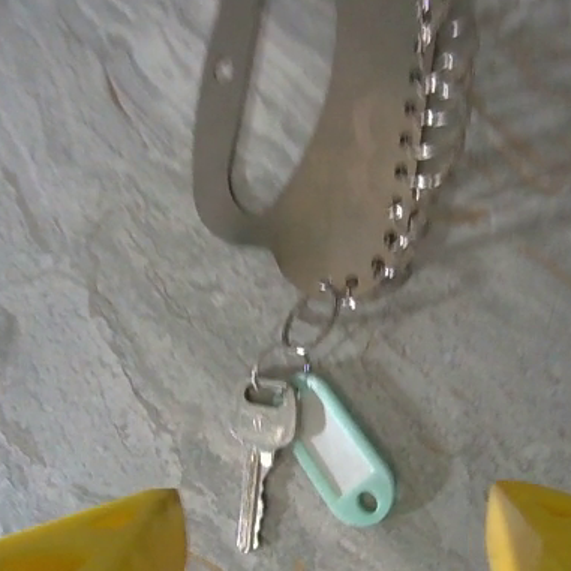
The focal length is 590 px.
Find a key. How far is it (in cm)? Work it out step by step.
Position in the image: (266, 418)
Edge pixels: (236, 535), (277, 381)
Span in the image = √((277 − 236)² + (535 − 381)²) = 159 px
True span ≈ 4.9 cm
Distance = focal length × true span ÷ span in the image = 590 × 4.9 ÷ 159 = 18.2 cm
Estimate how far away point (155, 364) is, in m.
0.198
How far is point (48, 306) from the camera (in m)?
0.218
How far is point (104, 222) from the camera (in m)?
0.214
